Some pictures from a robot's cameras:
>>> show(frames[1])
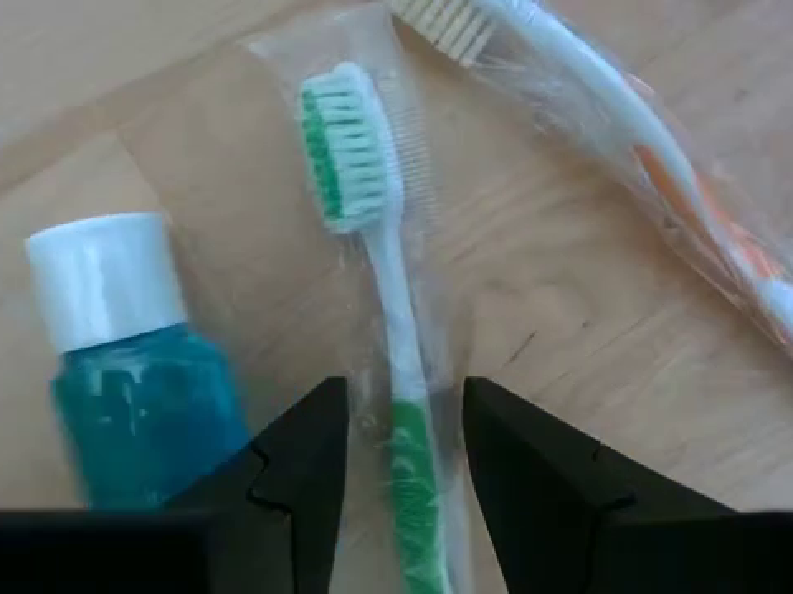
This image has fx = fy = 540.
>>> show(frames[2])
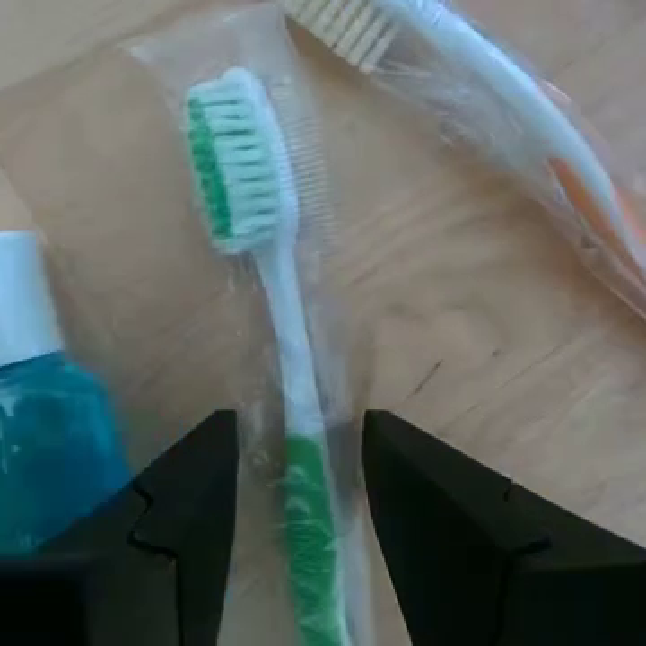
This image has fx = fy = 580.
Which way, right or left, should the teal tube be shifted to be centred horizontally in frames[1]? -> right
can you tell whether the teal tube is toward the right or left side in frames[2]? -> left
